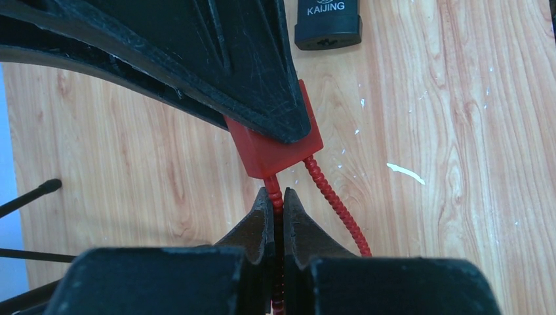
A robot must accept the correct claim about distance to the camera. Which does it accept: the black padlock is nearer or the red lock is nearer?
the red lock is nearer
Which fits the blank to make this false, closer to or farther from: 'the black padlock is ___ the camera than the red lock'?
closer to
